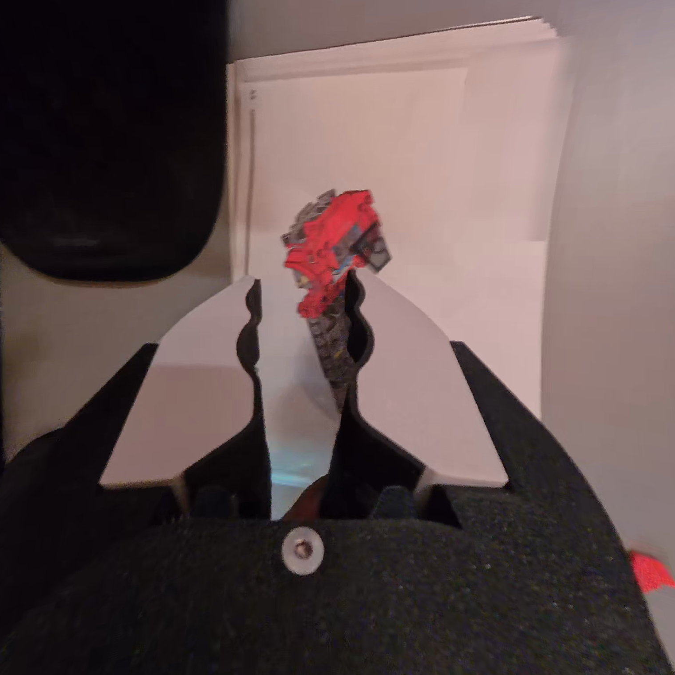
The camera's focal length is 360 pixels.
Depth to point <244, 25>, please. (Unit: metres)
0.146 metres
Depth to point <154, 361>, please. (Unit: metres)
0.085 metres
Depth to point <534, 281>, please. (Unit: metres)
0.146 metres
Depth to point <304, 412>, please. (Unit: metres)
0.167 metres
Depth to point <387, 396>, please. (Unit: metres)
0.081 metres
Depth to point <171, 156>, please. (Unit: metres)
0.146 metres
